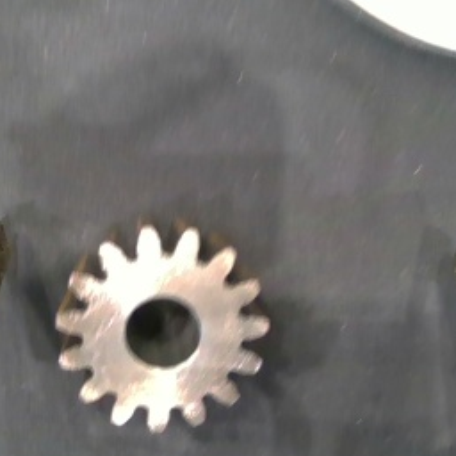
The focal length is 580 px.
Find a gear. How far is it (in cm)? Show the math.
Pixel: (161, 278)
Edge pixels: (89, 401), (234, 256)
Size in the image = √((234 - 89)² + (401 - 256)²) = 205 px
Physical size ≈ 4.2 cm
Depth = focal length · physical size / size in the image = 580 · 4.2 / 205 = 11.9 cm
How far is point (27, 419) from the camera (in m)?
0.144
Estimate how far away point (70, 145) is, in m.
0.132
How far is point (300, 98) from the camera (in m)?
0.135
